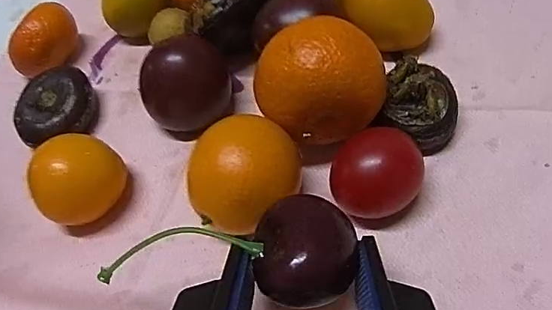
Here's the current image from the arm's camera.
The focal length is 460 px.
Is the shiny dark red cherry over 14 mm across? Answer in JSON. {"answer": true}
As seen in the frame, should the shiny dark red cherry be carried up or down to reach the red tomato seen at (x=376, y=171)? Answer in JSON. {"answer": "up"}
